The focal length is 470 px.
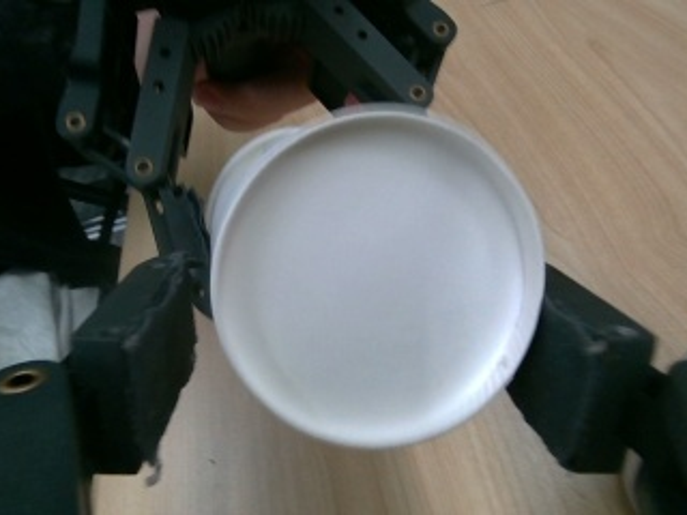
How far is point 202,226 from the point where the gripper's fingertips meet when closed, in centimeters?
4.1

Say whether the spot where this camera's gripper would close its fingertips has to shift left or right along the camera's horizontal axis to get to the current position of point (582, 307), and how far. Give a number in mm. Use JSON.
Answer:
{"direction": "right", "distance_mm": 39}

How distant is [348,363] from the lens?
91 mm

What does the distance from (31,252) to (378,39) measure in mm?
279

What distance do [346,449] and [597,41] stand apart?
316 mm

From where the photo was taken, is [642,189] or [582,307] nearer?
[582,307]

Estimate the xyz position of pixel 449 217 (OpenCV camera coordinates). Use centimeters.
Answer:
(1.6, -0.6, 7.4)

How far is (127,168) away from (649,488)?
0.406 feet

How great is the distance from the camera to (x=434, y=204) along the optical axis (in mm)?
74

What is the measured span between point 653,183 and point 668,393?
0.230m

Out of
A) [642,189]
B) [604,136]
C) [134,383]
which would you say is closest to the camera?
[134,383]

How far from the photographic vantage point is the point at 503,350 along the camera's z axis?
78mm

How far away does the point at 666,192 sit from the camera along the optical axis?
0.251 metres

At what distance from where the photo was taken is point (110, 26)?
0.406 feet

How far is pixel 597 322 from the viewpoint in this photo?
0.072 m

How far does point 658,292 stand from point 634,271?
0.044 feet

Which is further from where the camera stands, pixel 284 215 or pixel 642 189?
pixel 642 189

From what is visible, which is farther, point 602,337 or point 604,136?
point 604,136

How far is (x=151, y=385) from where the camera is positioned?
70mm

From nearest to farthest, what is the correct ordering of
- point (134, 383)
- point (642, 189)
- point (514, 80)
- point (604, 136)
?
point (134, 383) → point (642, 189) → point (604, 136) → point (514, 80)

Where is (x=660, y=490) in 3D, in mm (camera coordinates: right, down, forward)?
(40, 30, 64)

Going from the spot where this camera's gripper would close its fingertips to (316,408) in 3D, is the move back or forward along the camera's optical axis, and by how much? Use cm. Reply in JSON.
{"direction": "back", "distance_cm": 2.2}

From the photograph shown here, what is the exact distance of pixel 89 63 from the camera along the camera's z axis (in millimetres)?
118

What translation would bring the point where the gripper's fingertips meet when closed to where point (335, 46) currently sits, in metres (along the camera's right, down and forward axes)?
(0.000, -0.068, 0.023)

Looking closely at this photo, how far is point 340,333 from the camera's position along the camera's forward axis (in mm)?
91

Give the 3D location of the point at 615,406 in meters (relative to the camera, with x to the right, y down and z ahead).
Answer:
(0.039, 0.022, 0.071)

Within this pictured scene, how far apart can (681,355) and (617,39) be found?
9.14 inches
